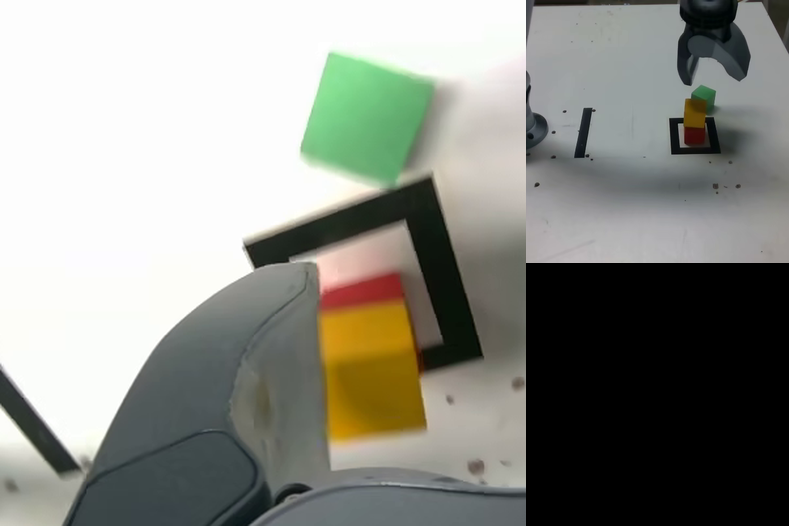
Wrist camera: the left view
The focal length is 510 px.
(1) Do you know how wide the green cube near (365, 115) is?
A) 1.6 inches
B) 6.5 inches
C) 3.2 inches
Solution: A)
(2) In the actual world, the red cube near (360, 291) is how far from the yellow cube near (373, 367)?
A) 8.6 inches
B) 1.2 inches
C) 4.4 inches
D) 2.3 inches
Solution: D)
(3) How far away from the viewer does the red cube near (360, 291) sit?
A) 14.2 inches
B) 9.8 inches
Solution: B)
